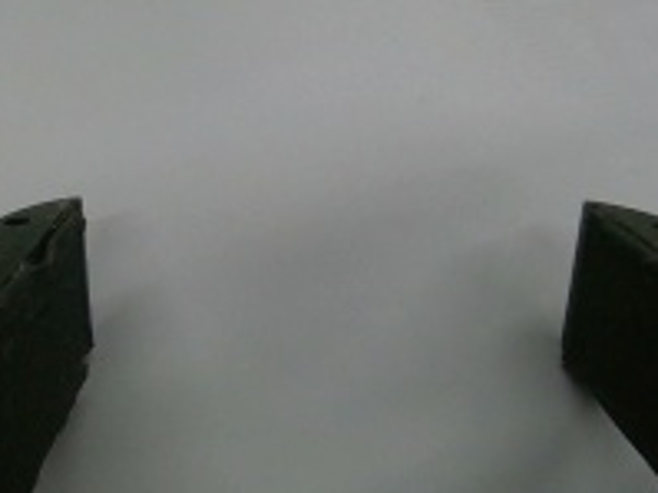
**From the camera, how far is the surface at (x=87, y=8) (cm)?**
The depth is 13.2 cm.

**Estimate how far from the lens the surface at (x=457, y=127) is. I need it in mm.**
Looks like 126 mm.

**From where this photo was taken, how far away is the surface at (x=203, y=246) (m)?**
Depth: 0.111 m.

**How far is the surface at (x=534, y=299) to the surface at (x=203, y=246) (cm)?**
5.1 cm

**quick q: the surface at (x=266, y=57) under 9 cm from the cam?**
no

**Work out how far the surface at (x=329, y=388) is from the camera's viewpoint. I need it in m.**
I'd say 0.103 m.

